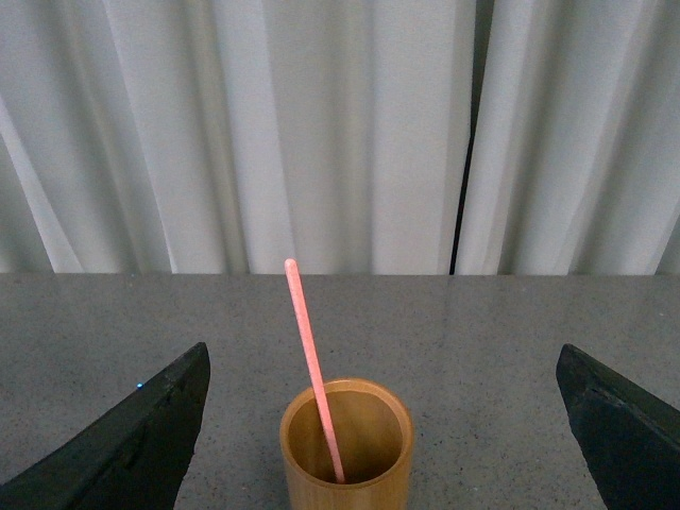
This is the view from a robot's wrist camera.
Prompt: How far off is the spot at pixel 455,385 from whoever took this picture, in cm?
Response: 45.6 centimeters

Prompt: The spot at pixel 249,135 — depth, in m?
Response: 0.547 meters

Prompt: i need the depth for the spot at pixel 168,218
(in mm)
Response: 614 millimeters

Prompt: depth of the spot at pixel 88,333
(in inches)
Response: 21.3 inches

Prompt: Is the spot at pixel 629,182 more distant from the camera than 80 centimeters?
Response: No

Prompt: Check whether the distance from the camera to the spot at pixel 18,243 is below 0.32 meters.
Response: No

